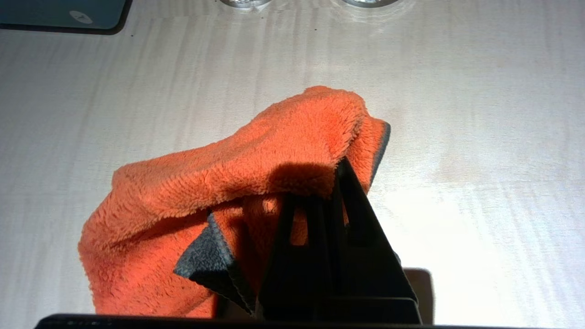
<question>distance camera the point at (373, 58)</question>
<answer>19.9 cm.</answer>
<question>From the camera, how far is the point at (54, 213)?</question>
<answer>18.3 cm.</answer>
<question>What is the depth value of the point at (494, 157)?</question>
<answer>17.4 cm.</answer>
<question>which of the point at (170, 246) and the point at (13, 213) does the camera see from farther away</question>
<answer>The point at (13, 213).</answer>
<question>What's the range from the camera to the point at (62, 85)?</question>
<answer>20.9 cm.</answer>
<question>What's the straight distance from the point at (170, 246) over to the point at (54, 213)?</question>
<answer>10.4 cm.</answer>
